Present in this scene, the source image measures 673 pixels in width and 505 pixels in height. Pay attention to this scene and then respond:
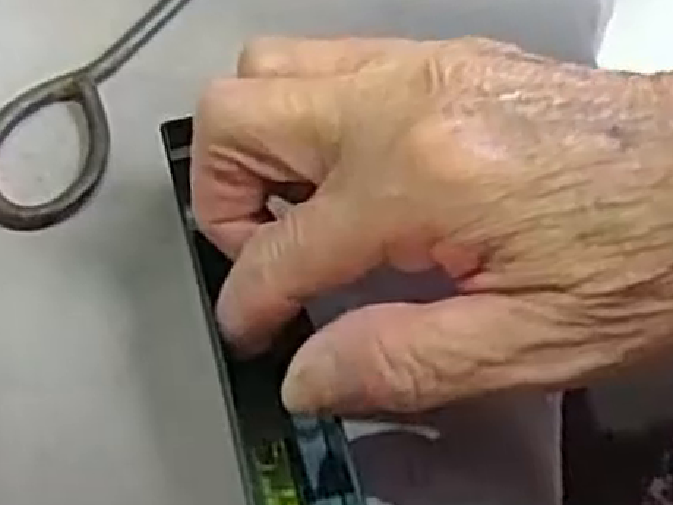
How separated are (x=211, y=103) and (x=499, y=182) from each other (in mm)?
67

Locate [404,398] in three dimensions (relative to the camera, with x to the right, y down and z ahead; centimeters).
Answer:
(1.3, 2.9, 22.9)

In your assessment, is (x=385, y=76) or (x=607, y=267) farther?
(x=385, y=76)

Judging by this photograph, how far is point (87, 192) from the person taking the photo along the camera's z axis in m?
0.314

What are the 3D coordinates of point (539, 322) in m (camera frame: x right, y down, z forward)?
(0.039, 0.013, 0.222)

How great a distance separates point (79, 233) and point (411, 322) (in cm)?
11.5

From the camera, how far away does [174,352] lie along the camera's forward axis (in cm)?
27.6

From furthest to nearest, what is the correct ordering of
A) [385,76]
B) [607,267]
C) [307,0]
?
[307,0]
[385,76]
[607,267]

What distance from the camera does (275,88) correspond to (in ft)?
0.808

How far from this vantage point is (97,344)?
0.280 meters

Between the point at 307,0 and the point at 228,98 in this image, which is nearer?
the point at 228,98

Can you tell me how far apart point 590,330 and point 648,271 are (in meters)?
0.016

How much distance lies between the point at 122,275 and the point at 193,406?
0.143 feet

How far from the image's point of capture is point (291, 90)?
245mm

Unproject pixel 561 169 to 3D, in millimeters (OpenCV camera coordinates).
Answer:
(44, -17, 223)

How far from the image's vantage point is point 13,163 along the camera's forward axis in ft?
1.062

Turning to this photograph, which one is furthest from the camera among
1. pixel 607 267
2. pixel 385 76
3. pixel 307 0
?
pixel 307 0

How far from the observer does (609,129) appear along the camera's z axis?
231 mm

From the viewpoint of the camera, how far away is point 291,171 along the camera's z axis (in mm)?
248

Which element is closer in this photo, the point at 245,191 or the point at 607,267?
the point at 607,267

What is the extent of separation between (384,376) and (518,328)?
29 millimetres

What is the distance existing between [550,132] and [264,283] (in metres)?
0.069

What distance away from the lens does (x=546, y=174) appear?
222mm
